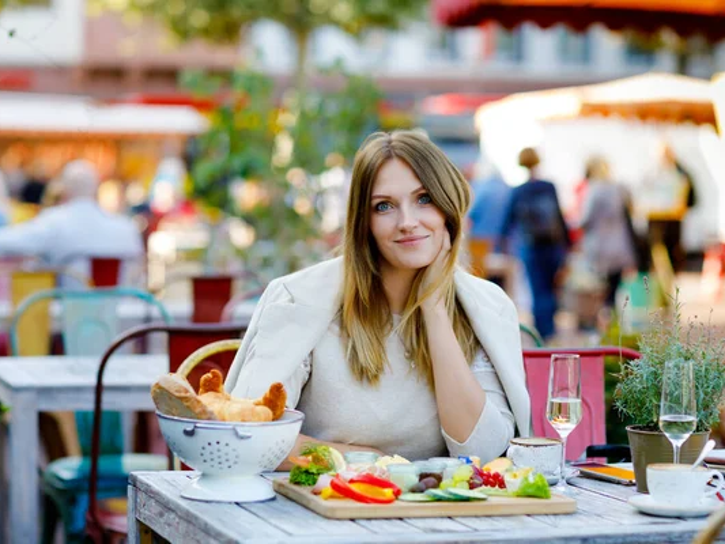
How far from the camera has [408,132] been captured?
3.47 metres

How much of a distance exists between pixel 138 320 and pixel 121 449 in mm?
1993

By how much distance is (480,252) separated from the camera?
1247cm

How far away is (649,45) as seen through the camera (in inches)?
993

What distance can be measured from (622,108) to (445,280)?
34.2ft

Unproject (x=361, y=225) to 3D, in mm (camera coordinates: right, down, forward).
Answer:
(-3, -112, 3436)

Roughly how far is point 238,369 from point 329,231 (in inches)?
329

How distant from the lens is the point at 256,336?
3380 millimetres

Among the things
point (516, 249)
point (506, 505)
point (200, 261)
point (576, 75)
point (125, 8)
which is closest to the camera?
point (506, 505)

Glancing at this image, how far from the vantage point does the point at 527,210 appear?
1280cm

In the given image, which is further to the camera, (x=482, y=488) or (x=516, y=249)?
(x=516, y=249)

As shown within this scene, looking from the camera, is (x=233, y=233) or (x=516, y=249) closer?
(x=233, y=233)

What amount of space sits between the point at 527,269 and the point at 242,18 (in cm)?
796

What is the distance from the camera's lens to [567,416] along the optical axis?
116 inches

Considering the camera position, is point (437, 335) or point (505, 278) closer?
point (437, 335)

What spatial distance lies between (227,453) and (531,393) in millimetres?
1375

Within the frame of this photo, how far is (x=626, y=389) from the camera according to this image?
292cm

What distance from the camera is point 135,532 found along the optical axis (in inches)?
117

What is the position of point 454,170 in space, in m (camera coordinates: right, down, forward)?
(0.22, -0.24, 3.44)

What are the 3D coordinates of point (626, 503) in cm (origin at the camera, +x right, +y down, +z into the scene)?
(51, 45, 278)

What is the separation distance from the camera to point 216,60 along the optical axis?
3041 cm

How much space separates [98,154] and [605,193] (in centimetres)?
1511

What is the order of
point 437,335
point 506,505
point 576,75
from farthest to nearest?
point 576,75 > point 437,335 > point 506,505
